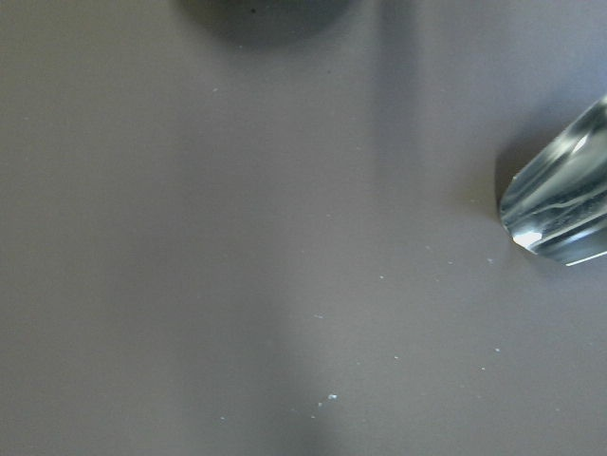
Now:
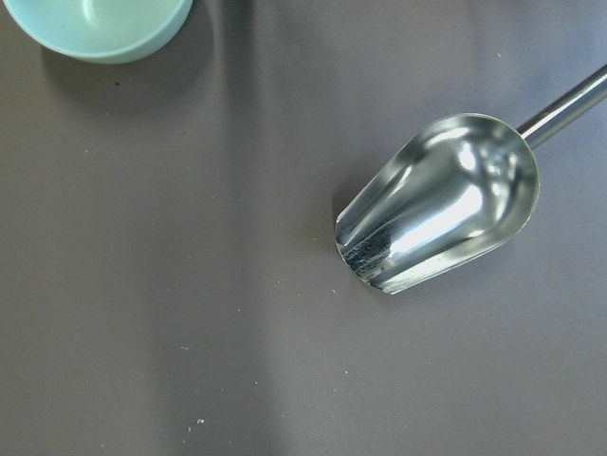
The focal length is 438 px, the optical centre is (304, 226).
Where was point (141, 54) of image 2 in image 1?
out of view
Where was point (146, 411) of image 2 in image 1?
[274, 383]
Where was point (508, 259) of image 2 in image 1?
out of view
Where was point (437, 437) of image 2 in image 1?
[593, 426]
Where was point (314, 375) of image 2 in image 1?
[461, 353]
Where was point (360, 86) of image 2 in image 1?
[536, 25]
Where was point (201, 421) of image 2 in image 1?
[333, 396]
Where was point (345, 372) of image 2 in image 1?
[497, 352]
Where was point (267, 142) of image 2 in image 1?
[424, 86]
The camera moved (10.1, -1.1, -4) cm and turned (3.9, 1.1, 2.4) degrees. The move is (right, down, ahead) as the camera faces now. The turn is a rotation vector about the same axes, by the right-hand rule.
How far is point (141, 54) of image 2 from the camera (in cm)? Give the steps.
Match in image 1: out of view, so can't triangulate
Estimated depth ~ 31.1 cm
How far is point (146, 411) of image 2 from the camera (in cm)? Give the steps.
Match in image 1: (274, 383)
Lens distortion: small
Corrected for the turn = (274, 383) rotated by (-3.9, -1.1, -2.4) degrees = (272, 419)
Disparity in x = 272 - 146 = 126 px
Pixels from centre = 272 - 304 = -32 px
Depth = (focal length * move right - pixels from centre * move ahead) / disparity = (438 * 10.1 - (-32) * (-4)) / 126 = (4423.8 - 128) / 126 = 4295.8 / 126 = 34.1 cm
